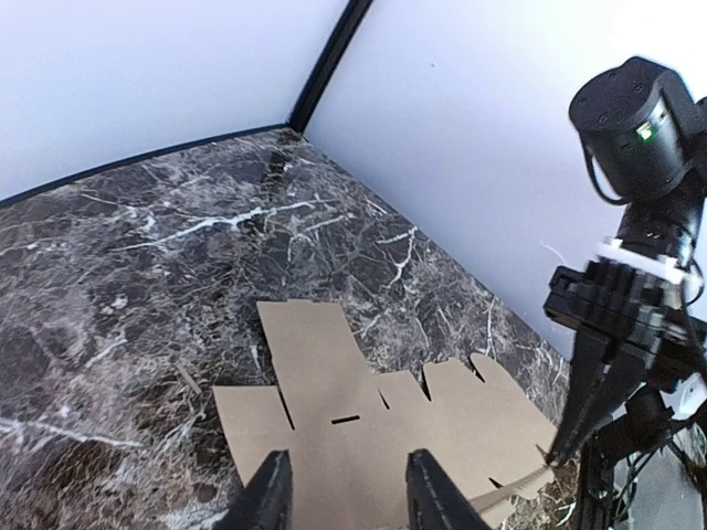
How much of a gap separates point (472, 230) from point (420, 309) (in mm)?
245

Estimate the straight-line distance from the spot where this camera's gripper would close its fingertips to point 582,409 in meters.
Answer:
0.141

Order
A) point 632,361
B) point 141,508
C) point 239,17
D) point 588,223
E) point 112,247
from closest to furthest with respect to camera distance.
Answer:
point 632,361 → point 141,508 → point 112,247 → point 239,17 → point 588,223

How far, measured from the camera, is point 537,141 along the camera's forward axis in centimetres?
52.9

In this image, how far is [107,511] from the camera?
0.178 meters

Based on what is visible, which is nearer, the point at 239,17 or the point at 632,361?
the point at 632,361

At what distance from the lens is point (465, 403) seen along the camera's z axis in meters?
0.397

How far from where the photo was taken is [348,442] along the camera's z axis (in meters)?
0.302

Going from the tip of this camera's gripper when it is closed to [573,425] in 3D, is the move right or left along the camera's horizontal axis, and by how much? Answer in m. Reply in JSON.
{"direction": "right", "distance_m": 0.119}

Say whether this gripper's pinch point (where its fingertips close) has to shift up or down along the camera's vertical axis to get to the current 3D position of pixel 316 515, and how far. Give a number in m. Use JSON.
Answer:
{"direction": "down", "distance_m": 0.133}

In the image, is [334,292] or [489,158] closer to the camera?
[334,292]

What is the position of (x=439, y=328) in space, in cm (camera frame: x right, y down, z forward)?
(12.0, 7.8, 46.7)

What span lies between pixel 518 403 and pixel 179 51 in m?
0.617

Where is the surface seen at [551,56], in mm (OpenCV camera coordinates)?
(319, -323, 462)

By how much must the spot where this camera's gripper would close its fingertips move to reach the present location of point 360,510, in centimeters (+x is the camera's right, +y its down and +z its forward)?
(1.0, 14.0, 16.7)

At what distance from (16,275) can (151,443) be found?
19.1cm

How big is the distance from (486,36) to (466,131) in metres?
0.166

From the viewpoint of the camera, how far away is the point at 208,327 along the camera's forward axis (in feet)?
1.044

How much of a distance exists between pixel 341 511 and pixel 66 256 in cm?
32.5

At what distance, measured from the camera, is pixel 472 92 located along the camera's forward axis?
55.1cm

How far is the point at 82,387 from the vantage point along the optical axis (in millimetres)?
225

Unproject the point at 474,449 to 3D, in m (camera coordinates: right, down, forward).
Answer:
(0.138, 0.194, 0.353)

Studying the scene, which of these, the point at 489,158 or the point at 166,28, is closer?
the point at 166,28

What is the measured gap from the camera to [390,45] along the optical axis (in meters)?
0.585

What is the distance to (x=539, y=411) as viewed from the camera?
0.442 metres

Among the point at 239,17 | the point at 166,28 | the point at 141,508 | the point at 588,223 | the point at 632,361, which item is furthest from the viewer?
the point at 588,223

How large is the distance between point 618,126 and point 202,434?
1.069ft
